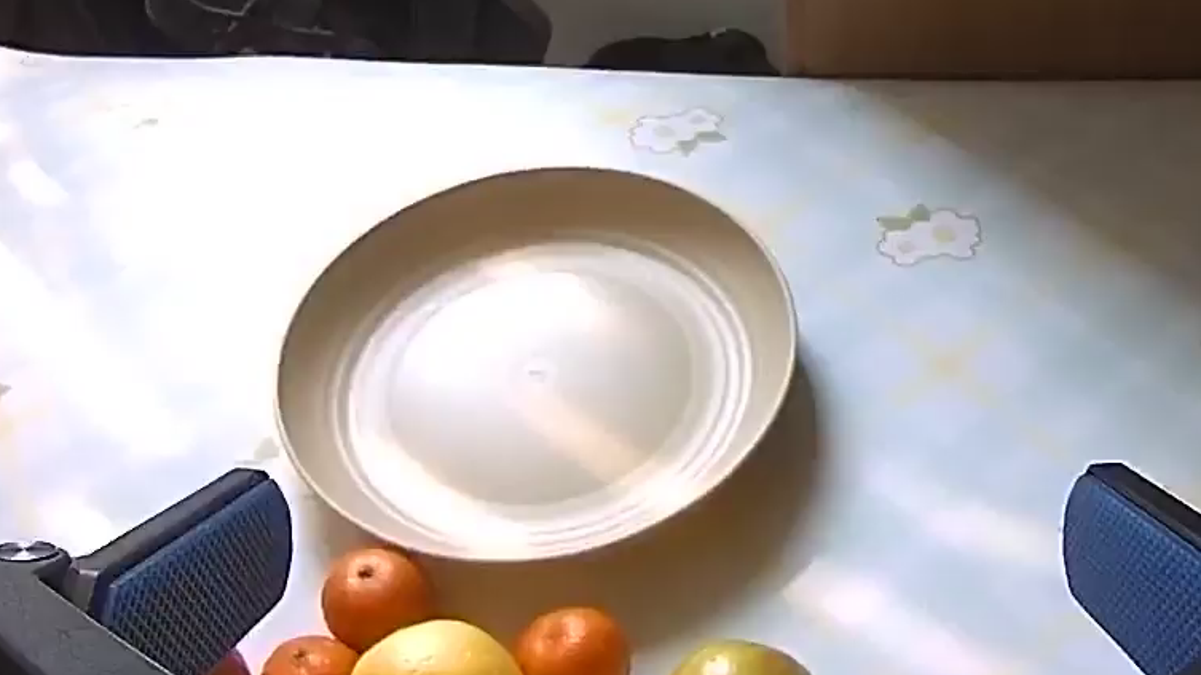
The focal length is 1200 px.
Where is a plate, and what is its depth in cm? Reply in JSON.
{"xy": [541, 359], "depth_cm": 46.4}
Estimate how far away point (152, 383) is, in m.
0.472
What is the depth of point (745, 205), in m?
0.533
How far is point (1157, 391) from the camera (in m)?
0.427
